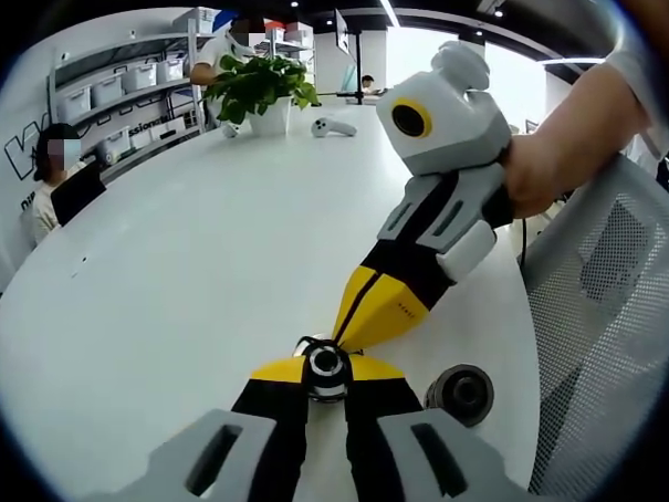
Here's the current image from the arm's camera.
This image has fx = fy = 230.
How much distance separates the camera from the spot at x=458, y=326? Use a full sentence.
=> The distance between the lens and the spot at x=458, y=326 is 155 millimetres.
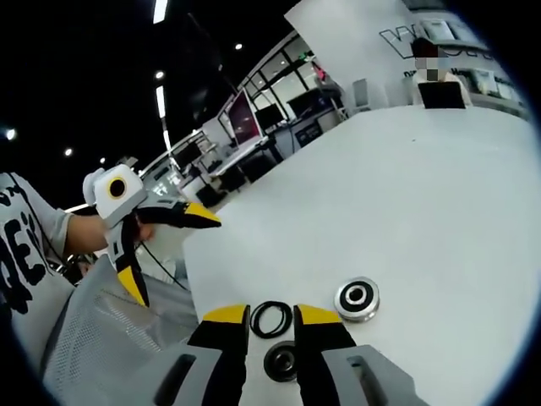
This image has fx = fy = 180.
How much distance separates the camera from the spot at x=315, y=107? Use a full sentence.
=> The distance between the lens and the spot at x=315, y=107 is 2129 millimetres.
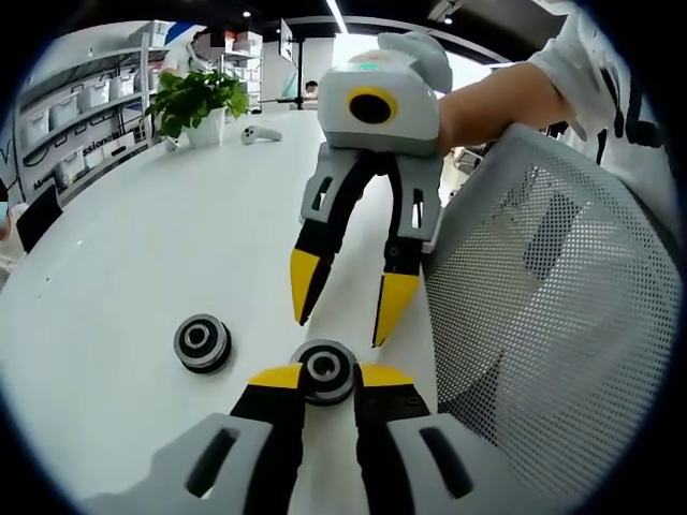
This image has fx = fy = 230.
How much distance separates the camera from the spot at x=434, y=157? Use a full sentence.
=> The distance between the lens and the spot at x=434, y=157 is 133 millimetres.
